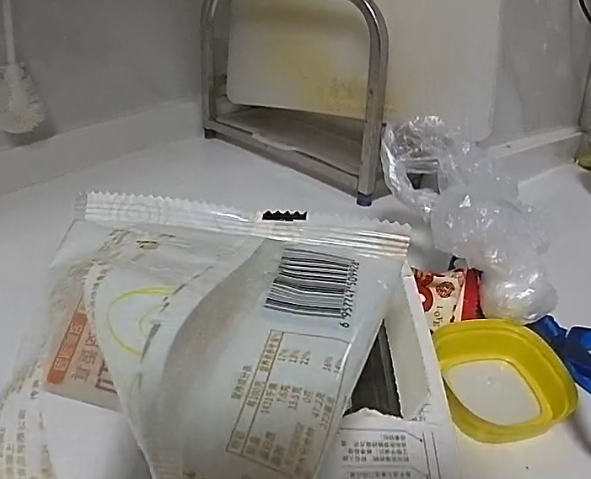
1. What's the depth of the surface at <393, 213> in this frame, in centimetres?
40.4 cm.
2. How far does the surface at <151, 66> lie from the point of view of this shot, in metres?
0.480 m.
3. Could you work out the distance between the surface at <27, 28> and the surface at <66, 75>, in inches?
2.4 in.
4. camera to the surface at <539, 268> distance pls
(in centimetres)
26.7 cm.
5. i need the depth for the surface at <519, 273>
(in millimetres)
259 mm.
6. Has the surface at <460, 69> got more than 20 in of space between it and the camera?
No.
